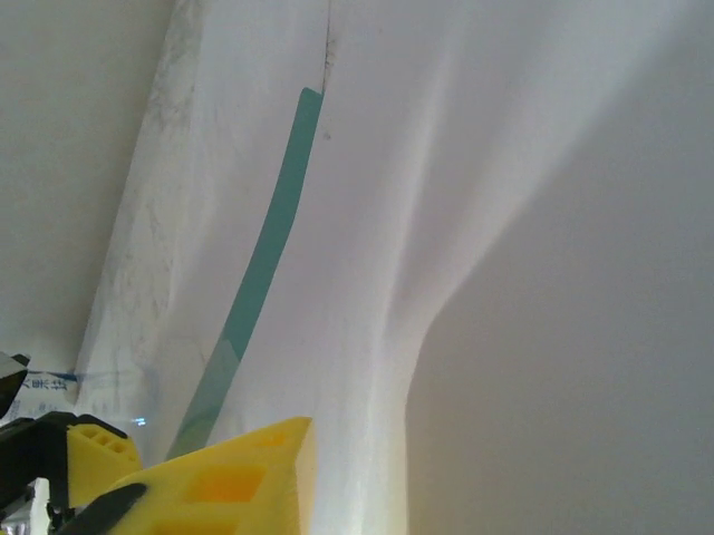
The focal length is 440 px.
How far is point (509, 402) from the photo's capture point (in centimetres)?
11.9

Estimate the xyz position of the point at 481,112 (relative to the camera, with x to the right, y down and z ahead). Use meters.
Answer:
(0.041, -0.052, 0.142)

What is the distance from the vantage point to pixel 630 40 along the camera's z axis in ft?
0.358

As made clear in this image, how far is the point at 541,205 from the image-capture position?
0.121m

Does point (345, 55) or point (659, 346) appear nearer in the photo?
point (659, 346)

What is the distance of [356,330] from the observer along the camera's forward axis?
0.173 metres

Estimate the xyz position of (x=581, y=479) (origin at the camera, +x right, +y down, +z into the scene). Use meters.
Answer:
(0.053, 0.049, 0.102)

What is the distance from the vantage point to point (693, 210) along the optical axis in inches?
3.69

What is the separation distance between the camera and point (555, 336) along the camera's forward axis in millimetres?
113

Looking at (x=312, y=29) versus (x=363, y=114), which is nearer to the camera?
(x=363, y=114)

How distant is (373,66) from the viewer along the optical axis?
19.3cm

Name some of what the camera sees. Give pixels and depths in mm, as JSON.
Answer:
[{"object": "buckled sheet", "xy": [391, 167], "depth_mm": 173}]

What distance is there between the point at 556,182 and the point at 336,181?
0.104 meters

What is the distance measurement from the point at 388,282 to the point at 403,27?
0.107 m

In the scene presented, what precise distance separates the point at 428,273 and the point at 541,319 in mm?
43

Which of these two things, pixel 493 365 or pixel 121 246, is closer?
pixel 493 365

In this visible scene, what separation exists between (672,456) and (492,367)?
0.149ft

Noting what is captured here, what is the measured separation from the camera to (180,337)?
328 millimetres
